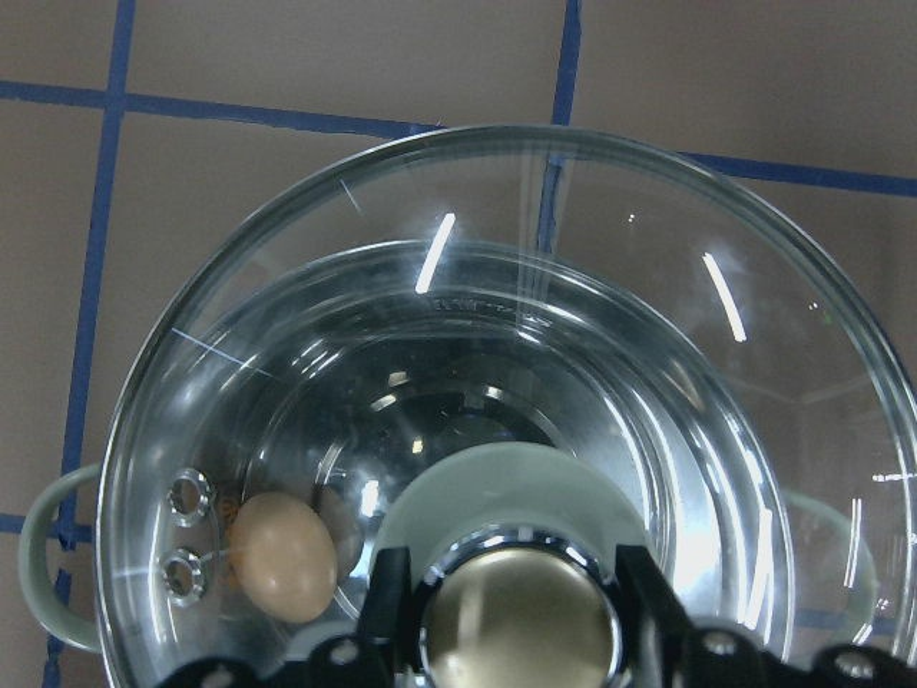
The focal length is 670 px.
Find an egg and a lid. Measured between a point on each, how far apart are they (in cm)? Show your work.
Egg: pixel (281, 548), depth: about 23.0 cm
Lid: pixel (575, 293), depth: about 22.3 cm
Offset in the image plane: about 13.3 cm
Depth offset = 23.0 - 22.3 = 0.7 cm
Straight-line distance = sqrt(offset in the image plane^2 + depth offset^2) = sqrt(13.3^2 + 0.7^2) = 13.3 cm
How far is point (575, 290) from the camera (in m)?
0.222
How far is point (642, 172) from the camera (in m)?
0.208
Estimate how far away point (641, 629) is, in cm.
13.3
